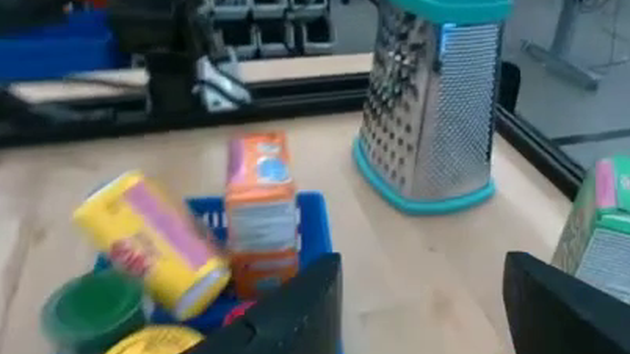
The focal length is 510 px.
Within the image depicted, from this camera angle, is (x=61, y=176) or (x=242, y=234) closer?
(x=242, y=234)

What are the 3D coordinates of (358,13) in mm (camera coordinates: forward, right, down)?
(3418, 299, -1097)

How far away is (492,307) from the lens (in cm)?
37.1

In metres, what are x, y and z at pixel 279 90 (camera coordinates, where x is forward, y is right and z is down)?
(0.641, -0.041, -0.107)

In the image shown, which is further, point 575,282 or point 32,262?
point 32,262

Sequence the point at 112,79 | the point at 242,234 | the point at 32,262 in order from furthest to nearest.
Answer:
the point at 112,79 > the point at 32,262 > the point at 242,234

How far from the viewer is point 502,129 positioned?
0.585m

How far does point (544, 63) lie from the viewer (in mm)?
2979

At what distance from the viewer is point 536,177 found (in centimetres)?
51.5

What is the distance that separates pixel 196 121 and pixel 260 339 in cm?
54.9

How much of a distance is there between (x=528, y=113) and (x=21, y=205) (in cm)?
240.6

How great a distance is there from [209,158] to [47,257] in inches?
7.04

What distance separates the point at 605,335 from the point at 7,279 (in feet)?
1.441

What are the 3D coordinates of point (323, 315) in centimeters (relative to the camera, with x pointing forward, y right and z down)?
(8.2, 0.2, 2.3)

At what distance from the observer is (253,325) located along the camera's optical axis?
0.237ft

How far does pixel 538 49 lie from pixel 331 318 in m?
3.387

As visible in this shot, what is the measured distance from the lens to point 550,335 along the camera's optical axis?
7.9 cm

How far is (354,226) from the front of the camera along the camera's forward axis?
17.85 inches

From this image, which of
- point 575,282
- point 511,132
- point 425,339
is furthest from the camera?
point 511,132

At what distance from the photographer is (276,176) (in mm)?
298

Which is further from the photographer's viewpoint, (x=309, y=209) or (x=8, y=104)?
(x=8, y=104)

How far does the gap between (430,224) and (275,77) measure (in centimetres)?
34.0

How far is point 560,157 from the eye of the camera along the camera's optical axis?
1.674ft
